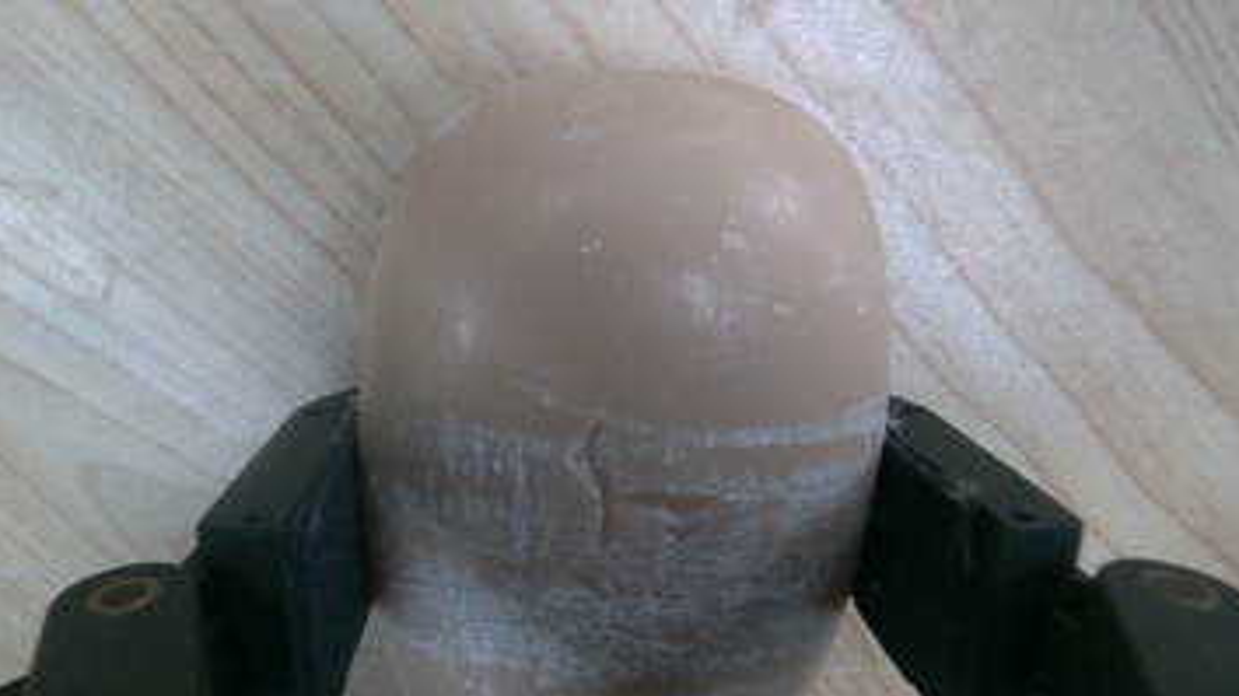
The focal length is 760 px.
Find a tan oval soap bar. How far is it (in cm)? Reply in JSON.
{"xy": [621, 407], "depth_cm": 6.9}
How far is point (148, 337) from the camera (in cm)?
9.7
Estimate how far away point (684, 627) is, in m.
0.078
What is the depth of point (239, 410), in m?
0.101
